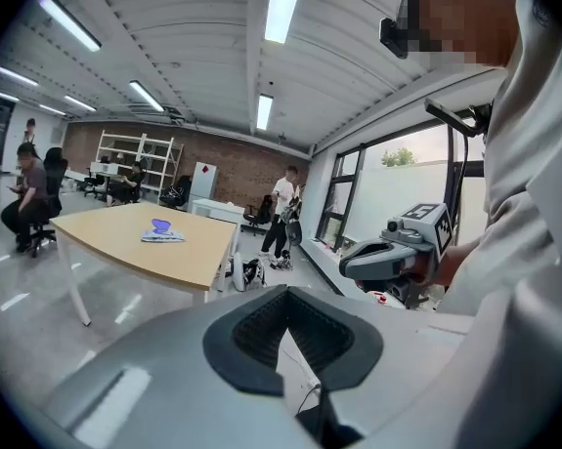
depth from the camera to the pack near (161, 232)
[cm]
68.2 cm
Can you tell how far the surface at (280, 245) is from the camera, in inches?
108.4 in
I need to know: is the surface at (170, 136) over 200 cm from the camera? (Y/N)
Y
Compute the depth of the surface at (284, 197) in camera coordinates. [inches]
101.3 in
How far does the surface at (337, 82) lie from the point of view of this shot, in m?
1.469 m
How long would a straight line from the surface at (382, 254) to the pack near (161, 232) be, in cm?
93.5 cm
